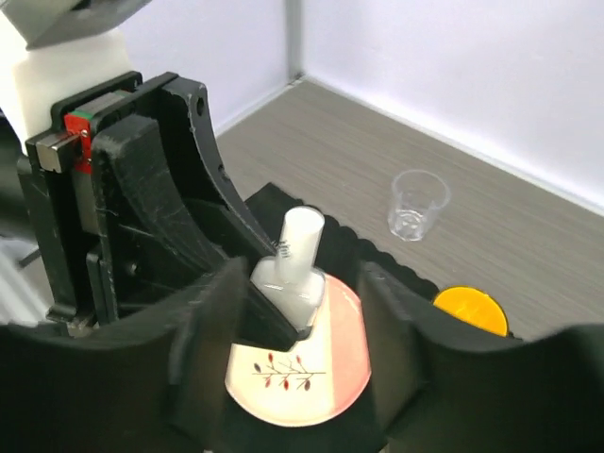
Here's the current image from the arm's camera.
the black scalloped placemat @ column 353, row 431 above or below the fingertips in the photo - below
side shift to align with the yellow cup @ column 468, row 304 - 21.2 centimeters right
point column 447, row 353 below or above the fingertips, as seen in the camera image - below
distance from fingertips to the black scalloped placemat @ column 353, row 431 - 35.7 centimeters
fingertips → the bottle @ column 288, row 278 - 1.2 centimeters
